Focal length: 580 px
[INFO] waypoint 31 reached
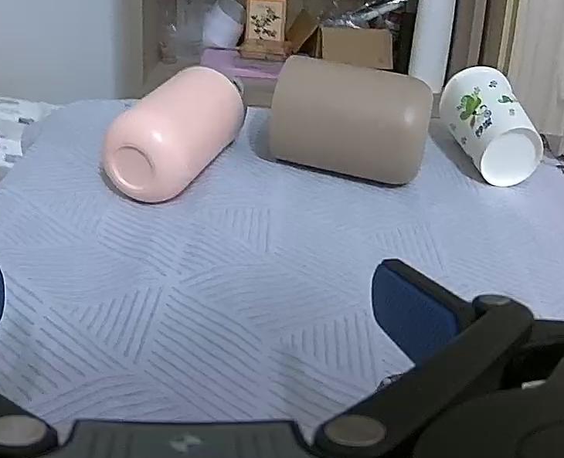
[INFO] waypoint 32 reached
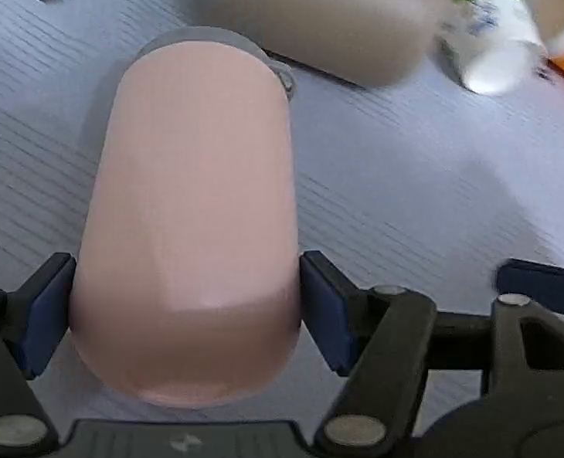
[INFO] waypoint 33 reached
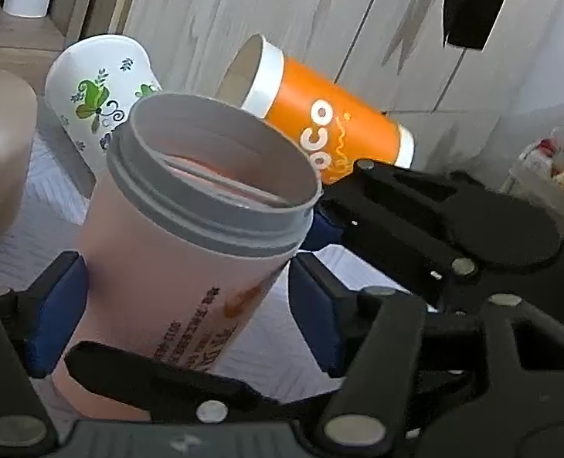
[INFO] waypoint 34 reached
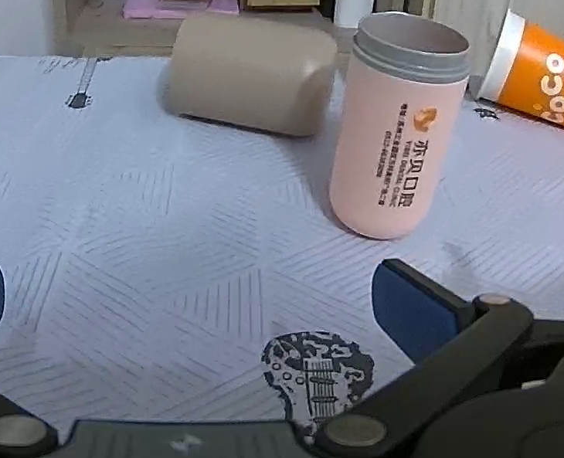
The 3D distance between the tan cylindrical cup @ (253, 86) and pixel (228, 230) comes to 0.109 metres.
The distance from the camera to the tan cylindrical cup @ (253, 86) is 0.372 metres.
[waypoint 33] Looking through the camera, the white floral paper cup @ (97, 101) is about 0.283 metres away.
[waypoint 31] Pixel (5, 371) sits 0.219 metres from the camera.
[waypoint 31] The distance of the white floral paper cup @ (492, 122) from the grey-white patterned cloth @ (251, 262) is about 0.215 metres.
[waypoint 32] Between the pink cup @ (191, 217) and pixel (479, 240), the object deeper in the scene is pixel (479, 240).
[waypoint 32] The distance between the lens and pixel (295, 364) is 0.199 metres.
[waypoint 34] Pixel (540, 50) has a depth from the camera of 0.426 metres.
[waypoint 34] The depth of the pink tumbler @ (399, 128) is 0.272 metres.
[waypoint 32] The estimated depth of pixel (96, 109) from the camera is 0.224 metres.
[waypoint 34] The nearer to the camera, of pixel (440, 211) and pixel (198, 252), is pixel (198, 252).
